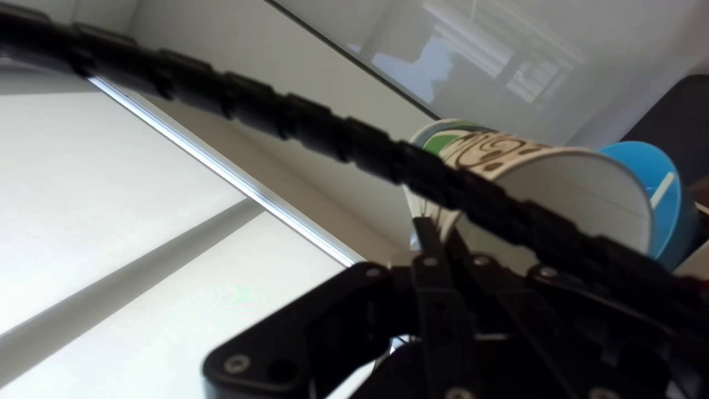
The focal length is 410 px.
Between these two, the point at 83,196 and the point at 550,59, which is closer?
the point at 83,196

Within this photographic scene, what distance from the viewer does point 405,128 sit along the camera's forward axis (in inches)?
71.83

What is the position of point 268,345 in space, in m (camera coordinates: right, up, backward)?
(-0.020, -0.032, -0.090)

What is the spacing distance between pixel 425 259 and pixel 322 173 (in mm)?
1927

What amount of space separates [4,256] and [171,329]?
459mm

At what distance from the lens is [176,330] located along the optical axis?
1.17 meters

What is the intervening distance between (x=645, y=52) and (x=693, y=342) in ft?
5.82

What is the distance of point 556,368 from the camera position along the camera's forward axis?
0.07 m

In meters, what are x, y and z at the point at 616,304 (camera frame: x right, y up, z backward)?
(0.066, -0.027, -0.104)

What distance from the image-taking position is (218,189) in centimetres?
169.8

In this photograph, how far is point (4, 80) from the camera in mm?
1518

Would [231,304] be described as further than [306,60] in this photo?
No

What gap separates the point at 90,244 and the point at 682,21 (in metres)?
2.06

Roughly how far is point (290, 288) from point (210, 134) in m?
0.91

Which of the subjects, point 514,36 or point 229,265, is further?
point 514,36

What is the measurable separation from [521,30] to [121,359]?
1.71m

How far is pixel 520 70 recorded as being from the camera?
162.2 centimetres

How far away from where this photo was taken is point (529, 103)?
165.6 centimetres

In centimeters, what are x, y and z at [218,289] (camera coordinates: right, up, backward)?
(-46.1, -29.4, -134.7)

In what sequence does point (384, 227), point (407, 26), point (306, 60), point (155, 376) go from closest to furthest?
point (155, 376) < point (407, 26) < point (306, 60) < point (384, 227)

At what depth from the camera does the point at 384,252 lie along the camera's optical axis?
78.25 inches

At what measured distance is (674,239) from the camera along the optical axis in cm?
34.9

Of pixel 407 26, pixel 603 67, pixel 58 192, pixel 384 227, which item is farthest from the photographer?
pixel 384 227
